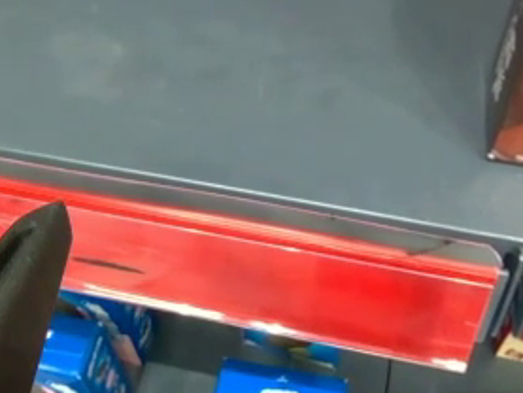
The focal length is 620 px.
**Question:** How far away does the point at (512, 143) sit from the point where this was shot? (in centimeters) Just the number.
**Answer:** 19.6

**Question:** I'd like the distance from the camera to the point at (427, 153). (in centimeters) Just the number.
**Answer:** 20.9

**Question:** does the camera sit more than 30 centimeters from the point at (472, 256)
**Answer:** nope

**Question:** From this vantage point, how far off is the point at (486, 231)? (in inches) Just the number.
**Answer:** 7.5

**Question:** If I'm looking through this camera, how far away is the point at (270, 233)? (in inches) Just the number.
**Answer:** 7.6

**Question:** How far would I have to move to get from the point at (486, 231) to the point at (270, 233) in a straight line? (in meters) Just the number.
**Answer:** 0.067

